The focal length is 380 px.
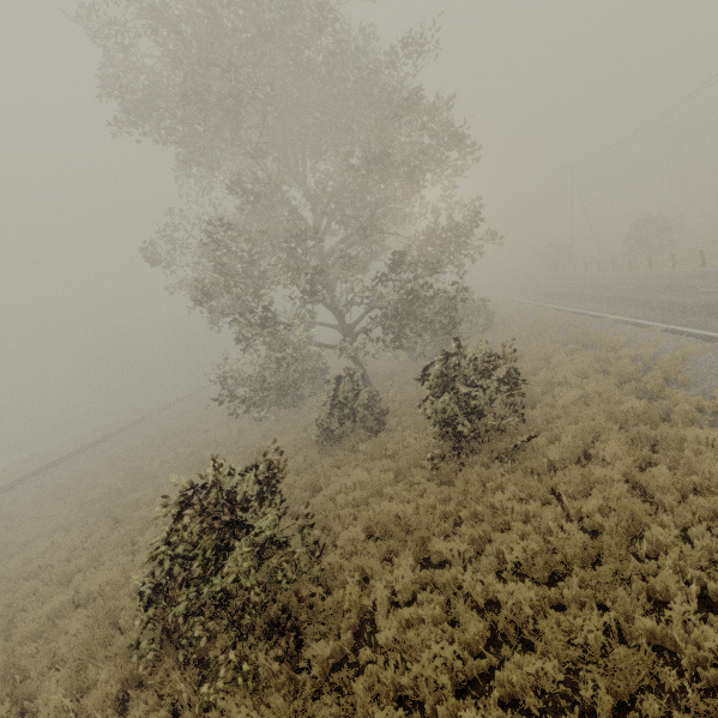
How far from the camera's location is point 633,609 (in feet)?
15.5

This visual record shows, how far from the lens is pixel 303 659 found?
5.92 meters

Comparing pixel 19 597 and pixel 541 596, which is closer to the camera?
pixel 541 596

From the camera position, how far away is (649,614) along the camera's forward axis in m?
4.82

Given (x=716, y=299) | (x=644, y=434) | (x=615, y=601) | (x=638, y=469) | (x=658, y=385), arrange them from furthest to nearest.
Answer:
(x=716, y=299)
(x=658, y=385)
(x=644, y=434)
(x=638, y=469)
(x=615, y=601)

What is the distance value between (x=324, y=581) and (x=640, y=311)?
59.7ft

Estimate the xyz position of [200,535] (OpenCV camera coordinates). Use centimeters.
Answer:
(-250, 281, 606)

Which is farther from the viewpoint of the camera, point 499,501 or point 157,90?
point 157,90

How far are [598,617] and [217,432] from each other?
65.8ft

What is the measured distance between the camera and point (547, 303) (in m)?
27.4

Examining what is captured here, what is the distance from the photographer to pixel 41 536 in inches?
613

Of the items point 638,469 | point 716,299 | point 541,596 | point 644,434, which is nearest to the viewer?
point 541,596

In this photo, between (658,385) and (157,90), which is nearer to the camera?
(658,385)

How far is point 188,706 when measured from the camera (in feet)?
19.5

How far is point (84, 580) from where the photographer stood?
35.1 feet

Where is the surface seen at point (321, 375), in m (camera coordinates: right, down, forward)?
(-2.26, 1.08, 23.59)

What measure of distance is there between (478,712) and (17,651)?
9.65m

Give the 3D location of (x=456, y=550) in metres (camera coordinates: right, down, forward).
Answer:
(1.68, 3.33, 6.51)

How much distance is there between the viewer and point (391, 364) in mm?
24037

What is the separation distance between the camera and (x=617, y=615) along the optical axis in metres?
4.79

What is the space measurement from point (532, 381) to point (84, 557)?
15.6 m
